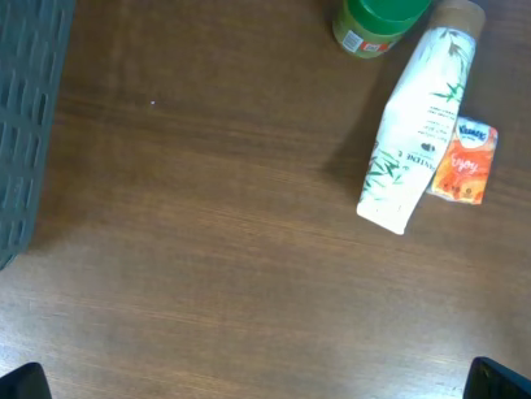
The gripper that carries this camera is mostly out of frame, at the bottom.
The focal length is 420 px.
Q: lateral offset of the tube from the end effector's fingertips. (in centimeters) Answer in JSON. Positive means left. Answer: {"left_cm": -15.0}
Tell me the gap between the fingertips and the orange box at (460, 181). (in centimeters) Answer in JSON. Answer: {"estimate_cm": 36.9}
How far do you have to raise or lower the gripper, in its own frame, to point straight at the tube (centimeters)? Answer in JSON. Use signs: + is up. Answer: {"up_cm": 1.4}
